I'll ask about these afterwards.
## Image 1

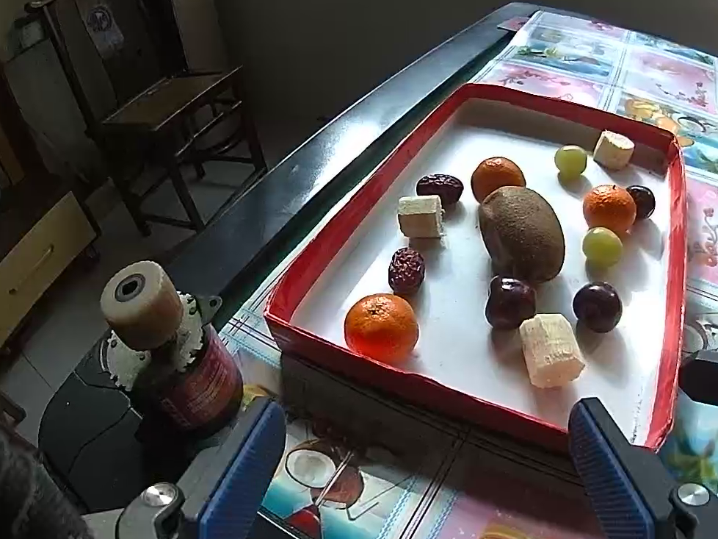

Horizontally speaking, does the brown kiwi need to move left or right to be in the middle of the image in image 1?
left

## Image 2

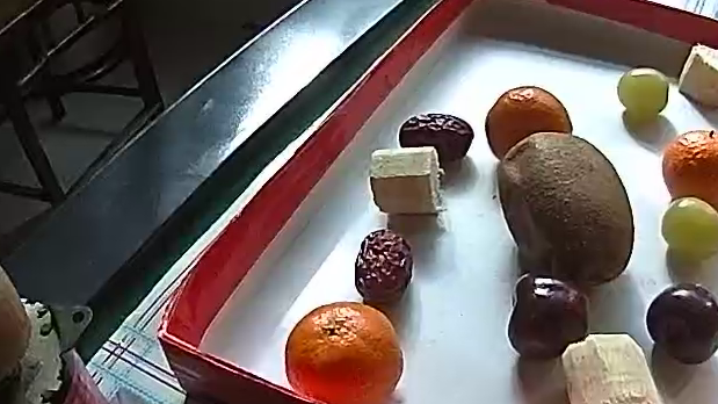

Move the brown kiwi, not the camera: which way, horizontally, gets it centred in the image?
left

